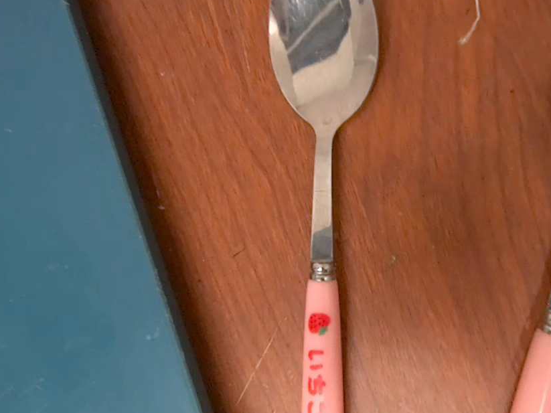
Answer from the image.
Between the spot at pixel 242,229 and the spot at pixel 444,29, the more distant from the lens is the spot at pixel 242,229.
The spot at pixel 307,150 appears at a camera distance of 6.0 in.
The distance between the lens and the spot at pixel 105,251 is 7.2 in.
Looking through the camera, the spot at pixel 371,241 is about 5.6 in away.
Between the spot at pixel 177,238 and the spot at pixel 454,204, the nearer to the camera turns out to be the spot at pixel 454,204.
